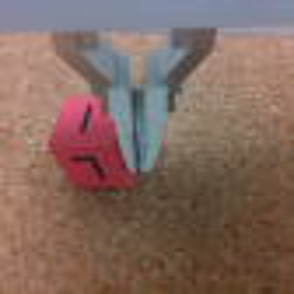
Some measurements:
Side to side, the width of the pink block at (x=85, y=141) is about 1.1 in.
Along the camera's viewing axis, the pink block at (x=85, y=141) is 6.5 in out.
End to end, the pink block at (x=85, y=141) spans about 1.9 in.
